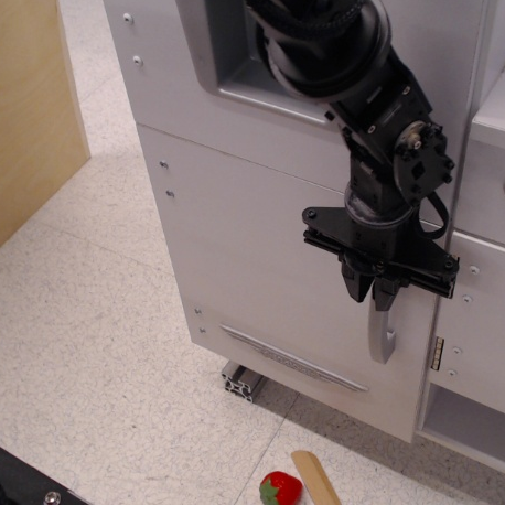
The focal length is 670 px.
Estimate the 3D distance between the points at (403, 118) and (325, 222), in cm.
13.5
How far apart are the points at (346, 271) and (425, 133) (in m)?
0.140
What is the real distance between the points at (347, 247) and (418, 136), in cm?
12.5
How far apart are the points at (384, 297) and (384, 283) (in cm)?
1.7
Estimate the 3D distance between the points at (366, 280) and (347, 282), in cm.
1.9
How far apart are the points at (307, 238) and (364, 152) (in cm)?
10.8
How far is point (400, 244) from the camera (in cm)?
40.9
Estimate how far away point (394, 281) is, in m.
0.416
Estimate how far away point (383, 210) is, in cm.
36.0
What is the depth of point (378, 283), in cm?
42.6
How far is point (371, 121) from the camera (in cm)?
29.0
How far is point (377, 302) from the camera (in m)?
0.449
